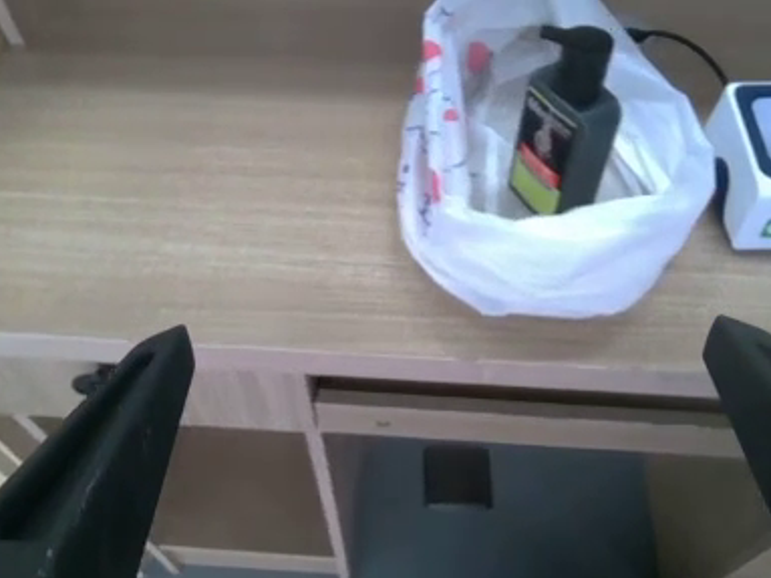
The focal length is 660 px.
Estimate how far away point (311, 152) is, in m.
0.526
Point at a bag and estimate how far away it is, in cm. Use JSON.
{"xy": [560, 266], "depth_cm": 37.6}
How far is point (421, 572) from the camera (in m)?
1.051
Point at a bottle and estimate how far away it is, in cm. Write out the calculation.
Pixel: (570, 119)
Endpoints: (524, 110), (615, 130)
Size in the image = sqrt((615 - 524)**2 + (130 - 110)**2) = 93 px
Physical size ~ 6.2 cm
Distance from the camera = focal length * physical size / size in the image = 660 * 6.2 / 93 = 44.0 cm
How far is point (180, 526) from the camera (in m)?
0.946
